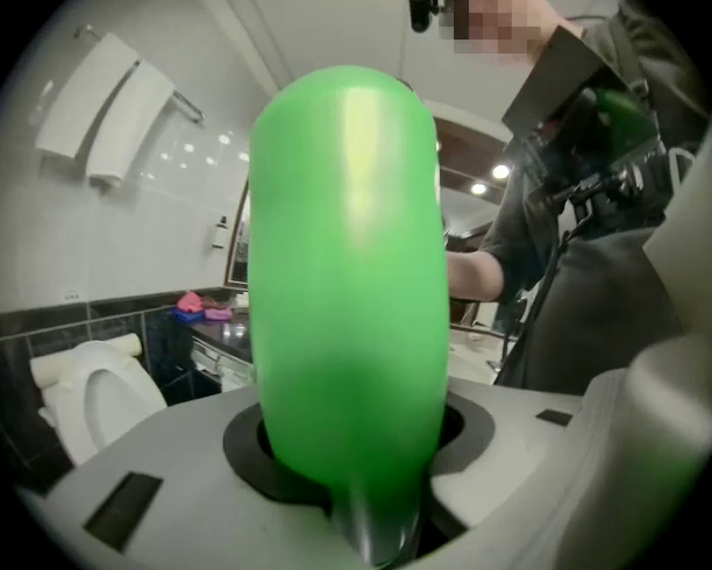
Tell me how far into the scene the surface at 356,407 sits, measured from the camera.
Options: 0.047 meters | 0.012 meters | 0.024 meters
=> 0.047 meters
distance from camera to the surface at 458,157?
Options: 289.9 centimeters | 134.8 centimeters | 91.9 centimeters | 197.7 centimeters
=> 91.9 centimeters
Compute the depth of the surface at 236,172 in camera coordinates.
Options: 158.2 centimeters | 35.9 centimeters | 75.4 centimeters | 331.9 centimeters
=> 75.4 centimeters
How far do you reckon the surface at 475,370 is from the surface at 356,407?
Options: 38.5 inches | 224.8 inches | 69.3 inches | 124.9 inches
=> 38.5 inches
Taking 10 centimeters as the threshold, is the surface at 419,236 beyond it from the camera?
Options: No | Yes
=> No
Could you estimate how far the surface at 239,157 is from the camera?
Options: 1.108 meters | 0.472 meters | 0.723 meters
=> 0.723 meters
